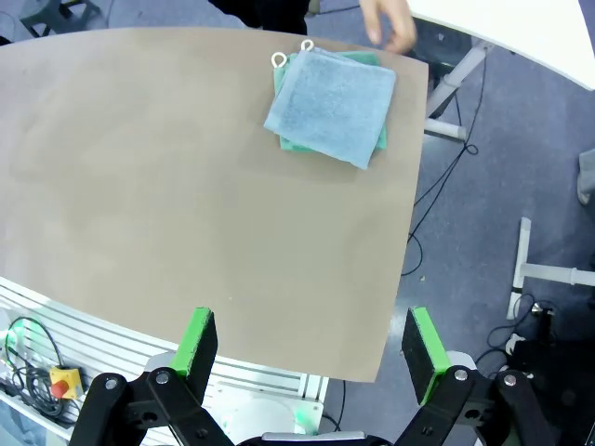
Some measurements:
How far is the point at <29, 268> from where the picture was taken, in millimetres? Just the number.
560
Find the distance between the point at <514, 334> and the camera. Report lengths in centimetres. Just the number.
137.5
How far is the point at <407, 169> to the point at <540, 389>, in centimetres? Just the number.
124.1
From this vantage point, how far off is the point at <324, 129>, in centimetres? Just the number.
52.7
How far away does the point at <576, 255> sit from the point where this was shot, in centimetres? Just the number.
142.0
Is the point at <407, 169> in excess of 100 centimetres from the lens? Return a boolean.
false
